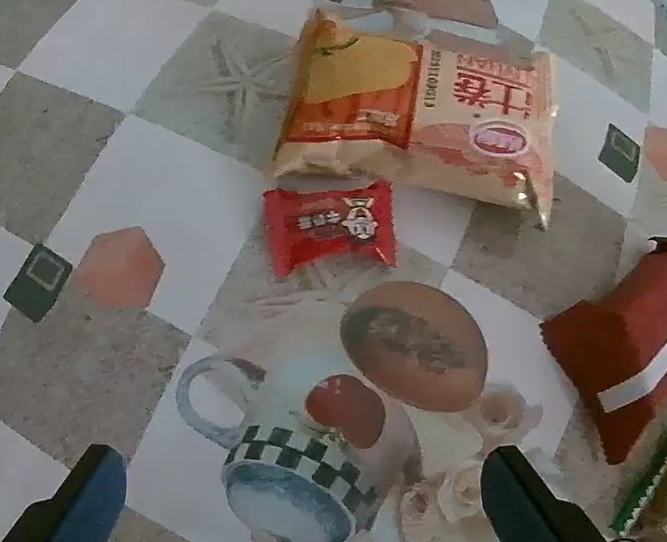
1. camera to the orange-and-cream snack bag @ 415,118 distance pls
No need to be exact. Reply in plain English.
It's roughly 0.15 metres from the lens.
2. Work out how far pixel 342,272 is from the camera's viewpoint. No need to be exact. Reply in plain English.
Maybe 0.17 metres.
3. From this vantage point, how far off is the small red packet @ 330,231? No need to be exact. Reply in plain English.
The small red packet @ 330,231 sits about 0.16 metres away.
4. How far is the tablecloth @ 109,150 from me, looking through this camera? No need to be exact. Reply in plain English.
Roughly 0.17 metres from the viewpoint.
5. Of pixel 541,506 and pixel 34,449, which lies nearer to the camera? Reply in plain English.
The closer one is pixel 541,506.
